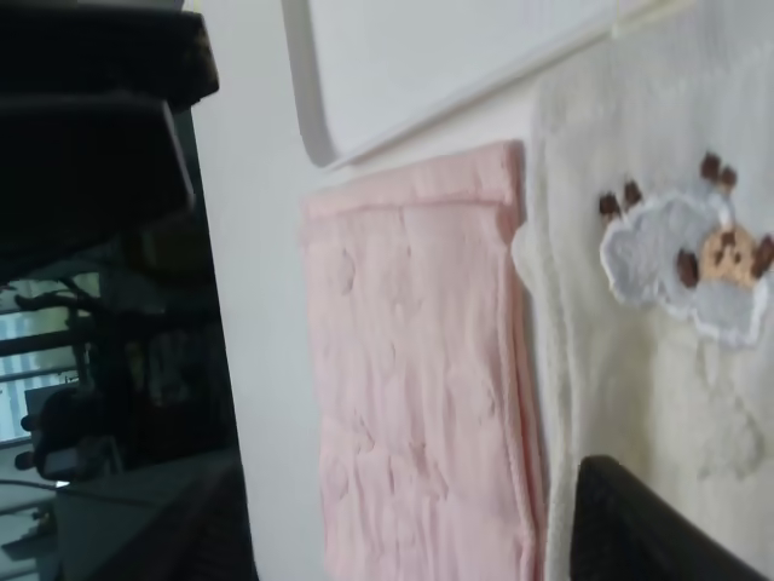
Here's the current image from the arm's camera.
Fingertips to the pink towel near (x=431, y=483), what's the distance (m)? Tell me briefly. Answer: Roughly 0.210 m.
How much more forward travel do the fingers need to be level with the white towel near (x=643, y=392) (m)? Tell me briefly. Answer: 0.028 m more.
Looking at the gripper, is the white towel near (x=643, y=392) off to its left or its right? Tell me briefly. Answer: Looks like right.
